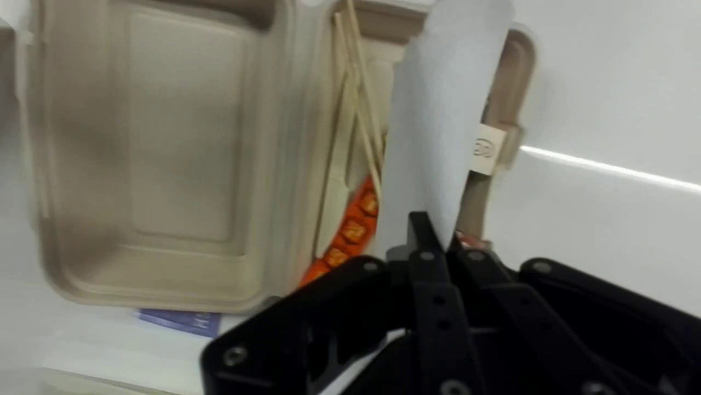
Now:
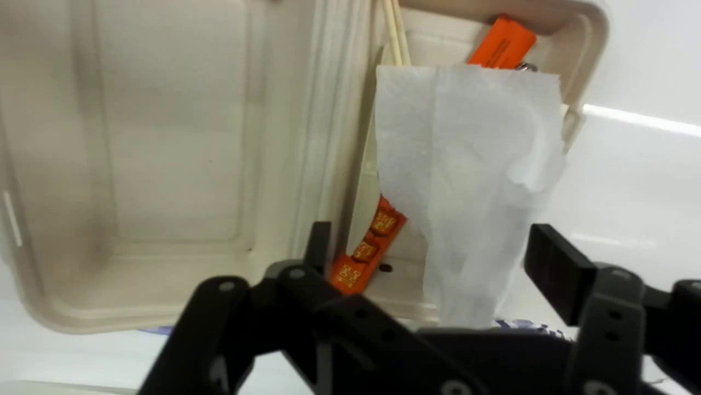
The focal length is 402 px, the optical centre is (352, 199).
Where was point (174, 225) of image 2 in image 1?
[176, 221]
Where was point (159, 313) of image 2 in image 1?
[156, 296]
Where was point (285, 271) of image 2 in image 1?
on the gripper
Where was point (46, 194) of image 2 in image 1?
[72, 180]
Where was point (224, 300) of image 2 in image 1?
on the gripper
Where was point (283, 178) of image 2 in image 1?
[269, 180]
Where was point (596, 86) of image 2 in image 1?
[543, 107]
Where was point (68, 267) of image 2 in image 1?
[82, 246]
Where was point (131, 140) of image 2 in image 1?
[147, 144]
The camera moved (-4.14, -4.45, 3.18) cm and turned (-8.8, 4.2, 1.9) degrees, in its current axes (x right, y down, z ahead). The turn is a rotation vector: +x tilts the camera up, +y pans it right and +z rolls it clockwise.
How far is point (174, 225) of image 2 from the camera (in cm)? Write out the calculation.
Same point in image 1: (176, 221)
Lens distortion: small
Corrected for the turn = (176, 221) rotated by (8.8, -4.2, -1.9) degrees = (139, 165)
Parallax in y = 165 - 225 = -60 px
Pixels from centre = 165 - 199 = -34 px
Depth = (focal length * move down - pixels from centre * move ahead) / parallax = (402 * (-4.45) - (-34) * 3.18) / (-60) = (-1788.9 - (-108.12)) / (-60) = -1680.78 / (-60) = 28.0 cm
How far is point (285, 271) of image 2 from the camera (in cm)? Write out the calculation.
Same point in image 1: it moves with the camera, so can't triangulate
Estimated depth ≈ 11.8 cm
